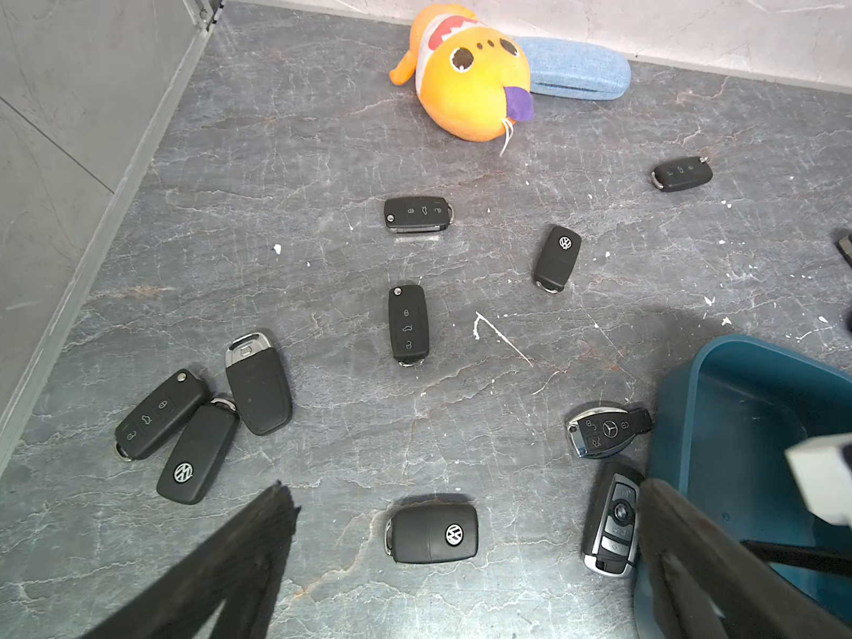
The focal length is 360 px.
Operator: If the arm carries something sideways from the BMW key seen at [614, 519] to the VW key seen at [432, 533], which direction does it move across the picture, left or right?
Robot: Left.
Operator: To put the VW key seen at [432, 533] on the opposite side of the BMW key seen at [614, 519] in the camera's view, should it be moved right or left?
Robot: Right.
